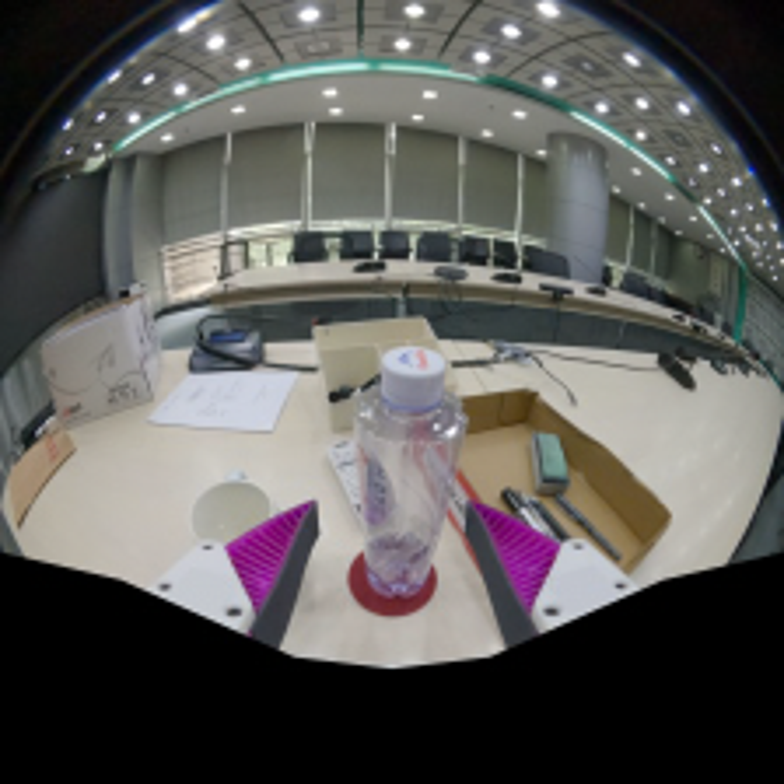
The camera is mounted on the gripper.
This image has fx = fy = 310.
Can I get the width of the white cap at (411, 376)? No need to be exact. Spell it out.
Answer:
three centimetres
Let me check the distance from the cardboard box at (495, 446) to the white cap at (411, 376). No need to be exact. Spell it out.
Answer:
thirty-six centimetres
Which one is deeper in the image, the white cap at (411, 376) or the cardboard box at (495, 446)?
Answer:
the cardboard box
